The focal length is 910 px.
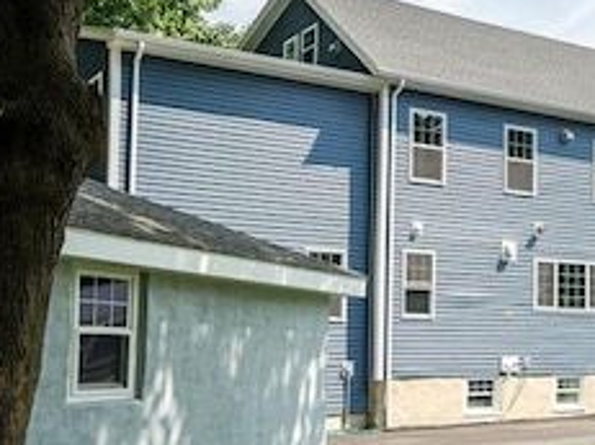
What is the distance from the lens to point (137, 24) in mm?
20997

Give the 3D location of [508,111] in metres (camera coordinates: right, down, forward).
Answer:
(4.25, -2.25, 18.24)

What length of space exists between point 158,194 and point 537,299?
7550mm

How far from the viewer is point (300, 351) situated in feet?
31.8

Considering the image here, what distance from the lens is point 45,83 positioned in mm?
5126

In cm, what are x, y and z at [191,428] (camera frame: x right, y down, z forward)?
(-91, 185, 840)

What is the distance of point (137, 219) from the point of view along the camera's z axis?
858 centimetres

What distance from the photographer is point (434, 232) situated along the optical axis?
17137 millimetres

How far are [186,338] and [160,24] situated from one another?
14.1 metres

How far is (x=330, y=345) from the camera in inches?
629

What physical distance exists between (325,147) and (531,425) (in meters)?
6.25

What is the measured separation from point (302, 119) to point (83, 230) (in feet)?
31.6

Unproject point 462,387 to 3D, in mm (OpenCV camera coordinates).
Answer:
(3077, 3097, 16786)

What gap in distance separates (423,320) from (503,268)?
215 cm

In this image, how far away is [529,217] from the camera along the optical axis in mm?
18094

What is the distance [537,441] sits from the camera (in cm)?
1335

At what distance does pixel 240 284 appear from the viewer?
901cm
